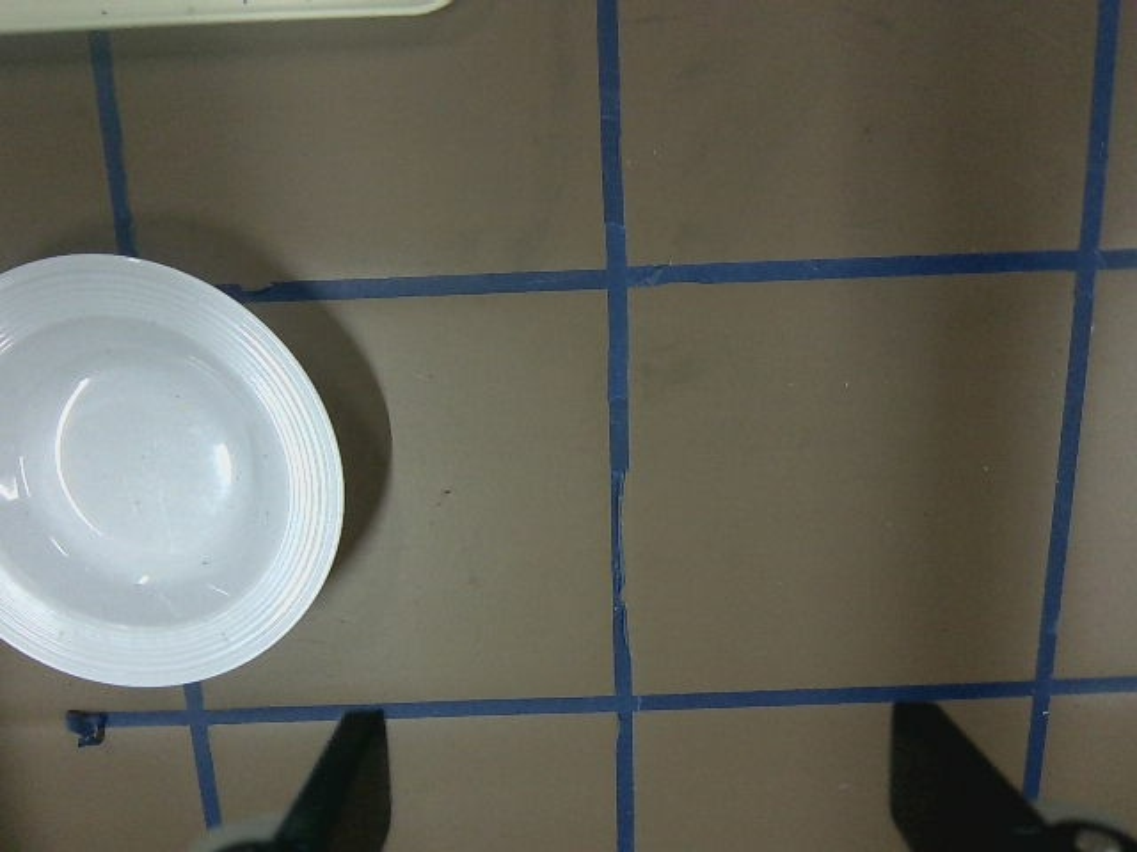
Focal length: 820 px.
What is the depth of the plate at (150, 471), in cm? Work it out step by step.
Real size ≈ 21.7 cm
Edge pixels: (172, 268), (172, 686)
Size in pixels = 686 − 268 = 418 px
Distance from the camera = focal length × real size / size in pixels = 820 × 21.7 / 418 = 42.6 cm
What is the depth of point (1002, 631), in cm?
45.9
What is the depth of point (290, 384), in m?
0.395
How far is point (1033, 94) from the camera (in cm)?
39.6
